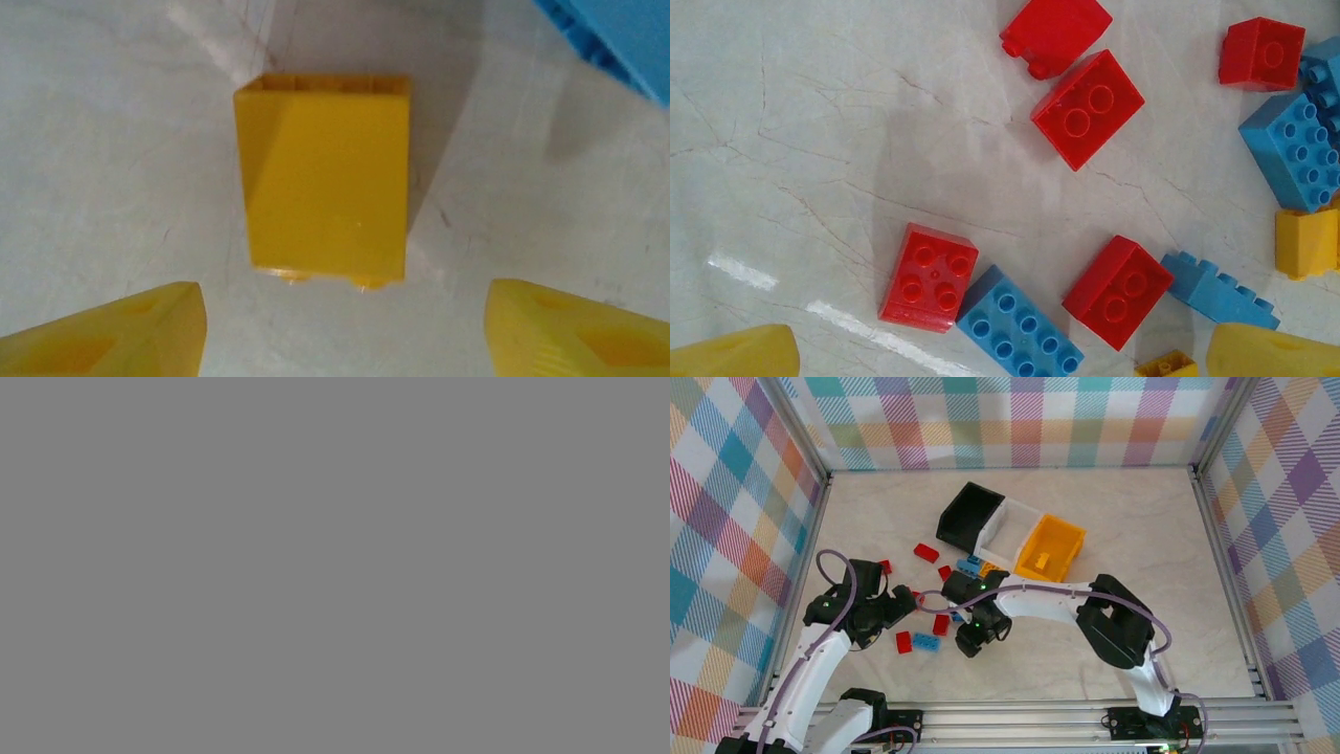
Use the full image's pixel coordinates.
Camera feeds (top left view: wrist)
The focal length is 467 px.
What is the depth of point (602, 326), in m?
0.070
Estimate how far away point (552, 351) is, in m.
0.066
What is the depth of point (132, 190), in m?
0.114
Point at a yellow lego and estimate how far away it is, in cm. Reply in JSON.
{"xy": [324, 176], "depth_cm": 8.7}
